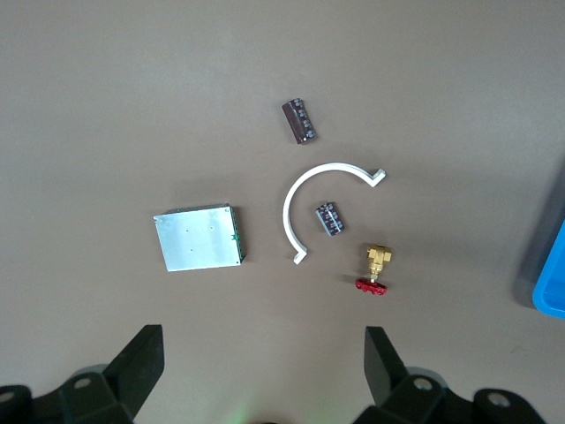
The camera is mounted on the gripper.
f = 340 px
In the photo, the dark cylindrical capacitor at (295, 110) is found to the right of the gripper.
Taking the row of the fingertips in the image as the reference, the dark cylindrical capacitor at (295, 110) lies above it.
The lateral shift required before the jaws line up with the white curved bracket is 13.8cm to the right.
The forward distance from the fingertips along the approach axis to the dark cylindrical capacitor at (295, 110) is 34.7cm.
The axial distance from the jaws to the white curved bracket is 35.3cm.
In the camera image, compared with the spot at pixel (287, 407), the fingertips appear higher.
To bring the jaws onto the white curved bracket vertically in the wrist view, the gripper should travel 8.4cm up.
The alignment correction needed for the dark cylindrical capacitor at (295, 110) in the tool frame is 2.4cm to the right and 18.4cm up.
